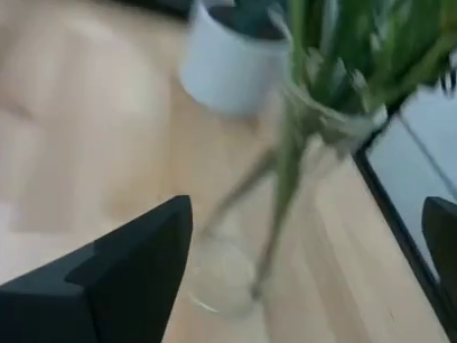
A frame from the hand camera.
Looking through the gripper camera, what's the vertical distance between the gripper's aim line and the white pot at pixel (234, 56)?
up 23 mm
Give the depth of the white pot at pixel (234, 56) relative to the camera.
roughly 316 mm
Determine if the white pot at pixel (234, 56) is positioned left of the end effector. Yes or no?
yes
